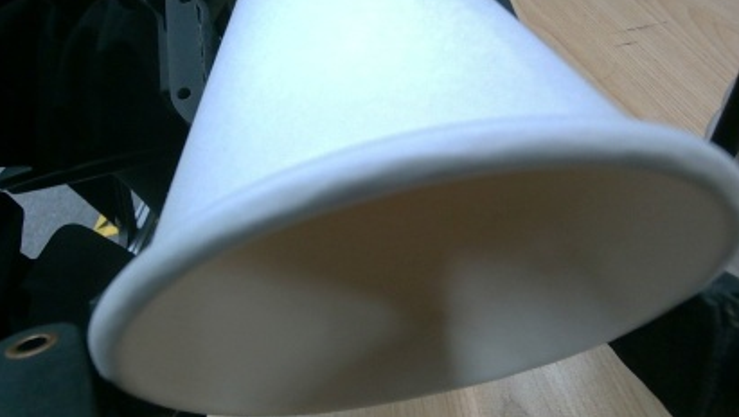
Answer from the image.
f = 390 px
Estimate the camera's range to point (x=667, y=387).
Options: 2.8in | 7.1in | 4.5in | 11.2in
2.8in
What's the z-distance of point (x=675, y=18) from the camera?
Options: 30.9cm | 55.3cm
30.9cm
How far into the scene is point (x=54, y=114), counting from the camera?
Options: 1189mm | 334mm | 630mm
334mm
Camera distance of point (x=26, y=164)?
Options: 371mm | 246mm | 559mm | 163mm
371mm
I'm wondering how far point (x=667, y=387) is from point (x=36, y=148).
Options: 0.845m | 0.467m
0.467m
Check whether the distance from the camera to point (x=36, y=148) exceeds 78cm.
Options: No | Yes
No
